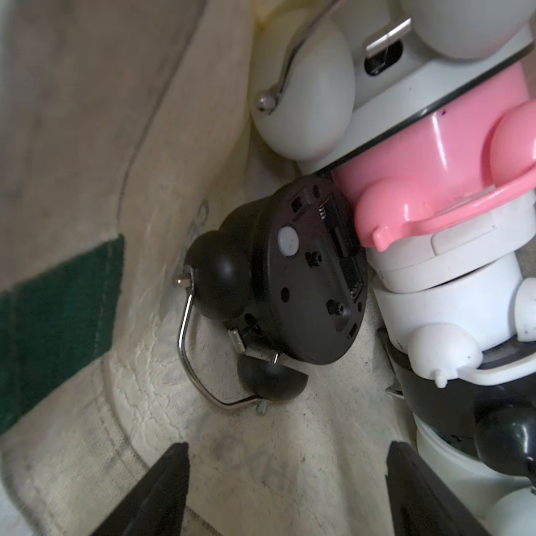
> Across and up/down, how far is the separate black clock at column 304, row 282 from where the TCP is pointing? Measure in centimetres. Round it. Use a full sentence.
To line the gripper up with the separate black clock at column 304, row 282, it should move 1 cm to the right and 3 cm up.
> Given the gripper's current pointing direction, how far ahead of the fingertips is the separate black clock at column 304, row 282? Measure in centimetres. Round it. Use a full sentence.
The approach depth from the fingertips to the separate black clock at column 304, row 282 is about 6 cm.
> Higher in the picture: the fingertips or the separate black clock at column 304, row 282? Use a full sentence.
The separate black clock at column 304, row 282 is higher in the picture.
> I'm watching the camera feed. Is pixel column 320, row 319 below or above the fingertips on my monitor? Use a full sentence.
In the picture, pixel column 320, row 319 is above the fingertips.
